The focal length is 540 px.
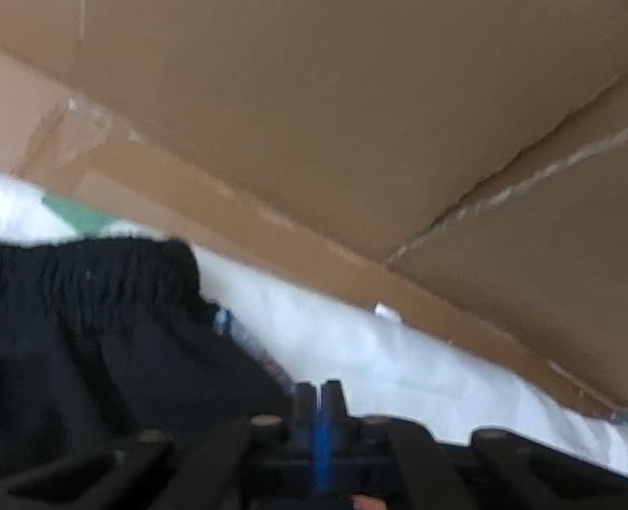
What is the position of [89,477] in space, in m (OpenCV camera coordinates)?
(-0.038, 0.038, 0.078)

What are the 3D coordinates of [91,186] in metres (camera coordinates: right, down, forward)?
(-0.125, -0.038, 0.278)

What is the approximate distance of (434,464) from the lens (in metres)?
0.08

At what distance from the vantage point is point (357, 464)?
0.09 meters

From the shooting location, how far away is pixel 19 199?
0.842ft

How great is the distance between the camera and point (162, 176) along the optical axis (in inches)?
11.91

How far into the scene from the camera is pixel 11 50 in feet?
0.85

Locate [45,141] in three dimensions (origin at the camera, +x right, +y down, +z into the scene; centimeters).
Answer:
(-15.4, -6.5, 27.0)

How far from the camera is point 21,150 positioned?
0.862 ft

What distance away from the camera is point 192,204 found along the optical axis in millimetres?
309

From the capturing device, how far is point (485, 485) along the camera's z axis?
7.9 cm

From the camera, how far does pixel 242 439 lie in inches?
3.59
